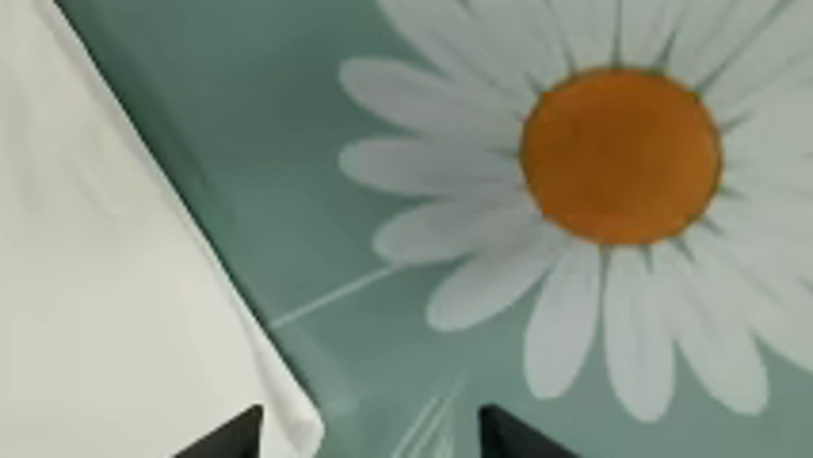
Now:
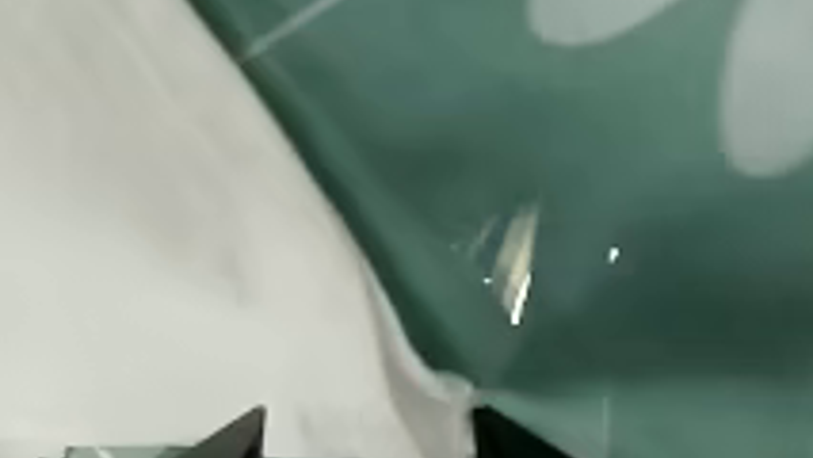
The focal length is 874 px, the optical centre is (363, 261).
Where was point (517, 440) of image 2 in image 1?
on the gripper
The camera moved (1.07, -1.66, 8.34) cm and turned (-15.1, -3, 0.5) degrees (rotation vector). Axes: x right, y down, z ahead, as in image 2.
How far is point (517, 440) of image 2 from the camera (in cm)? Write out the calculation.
Match in image 1: it moves with the camera, so can't triangulate
Depth by eye: about 17.2 cm
